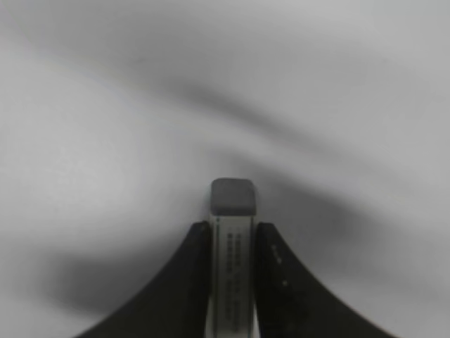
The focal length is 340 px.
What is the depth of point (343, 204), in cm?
13.3
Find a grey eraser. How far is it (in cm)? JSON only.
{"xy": [233, 198], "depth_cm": 11.9}
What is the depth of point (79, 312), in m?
0.12
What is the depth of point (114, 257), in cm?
11.9
